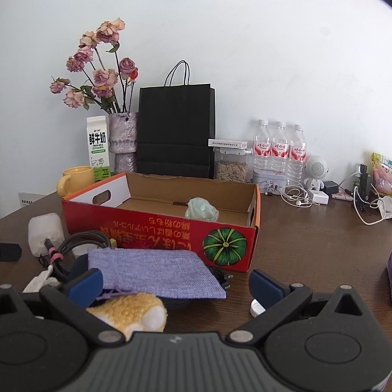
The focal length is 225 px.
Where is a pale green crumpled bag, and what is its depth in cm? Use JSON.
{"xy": [201, 208], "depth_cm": 37.2}
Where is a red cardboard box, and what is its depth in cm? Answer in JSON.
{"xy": [146, 229], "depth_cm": 31.7}
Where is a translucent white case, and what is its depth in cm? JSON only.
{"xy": [44, 230], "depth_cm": 31.8}
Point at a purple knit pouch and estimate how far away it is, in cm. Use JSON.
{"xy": [158, 271], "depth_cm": 24.3}
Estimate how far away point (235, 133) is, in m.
0.73
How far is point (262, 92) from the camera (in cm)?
63.9
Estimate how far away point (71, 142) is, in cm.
94.0
